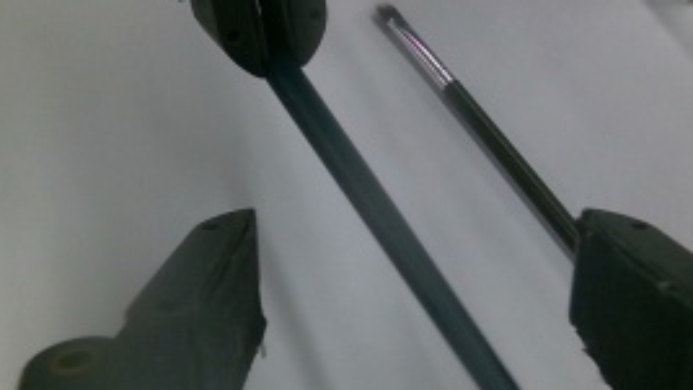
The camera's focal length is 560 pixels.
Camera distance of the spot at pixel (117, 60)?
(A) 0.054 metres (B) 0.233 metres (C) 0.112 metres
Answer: B
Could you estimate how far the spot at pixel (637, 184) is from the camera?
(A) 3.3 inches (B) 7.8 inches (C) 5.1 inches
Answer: B
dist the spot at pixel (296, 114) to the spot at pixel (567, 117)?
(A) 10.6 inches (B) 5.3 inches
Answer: B
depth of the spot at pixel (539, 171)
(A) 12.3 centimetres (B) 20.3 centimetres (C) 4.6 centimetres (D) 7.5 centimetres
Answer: B
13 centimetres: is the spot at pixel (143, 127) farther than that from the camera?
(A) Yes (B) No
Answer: A
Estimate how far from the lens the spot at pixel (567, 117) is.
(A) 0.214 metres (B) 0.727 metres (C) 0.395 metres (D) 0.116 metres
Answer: A
